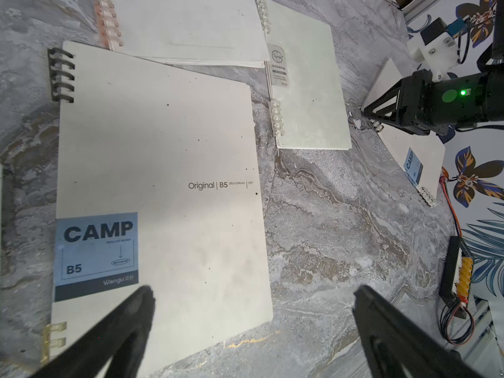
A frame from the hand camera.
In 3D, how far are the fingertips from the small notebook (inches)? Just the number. 11.9
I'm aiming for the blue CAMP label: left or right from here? left
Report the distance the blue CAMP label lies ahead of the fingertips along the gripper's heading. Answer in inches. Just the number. 2.6
